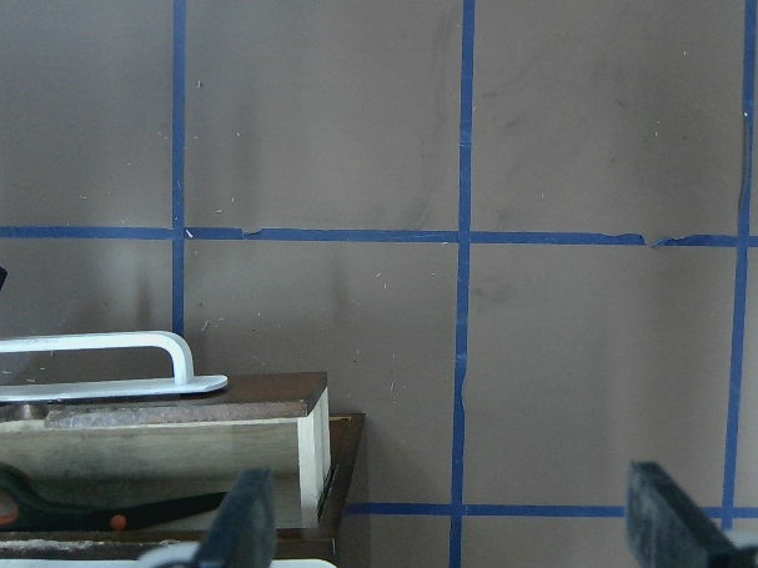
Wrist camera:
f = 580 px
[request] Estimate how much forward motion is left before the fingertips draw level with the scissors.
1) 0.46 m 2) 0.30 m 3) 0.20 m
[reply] 3) 0.20 m
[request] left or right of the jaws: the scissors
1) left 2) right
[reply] 1) left
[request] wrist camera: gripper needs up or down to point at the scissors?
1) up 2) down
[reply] 2) down
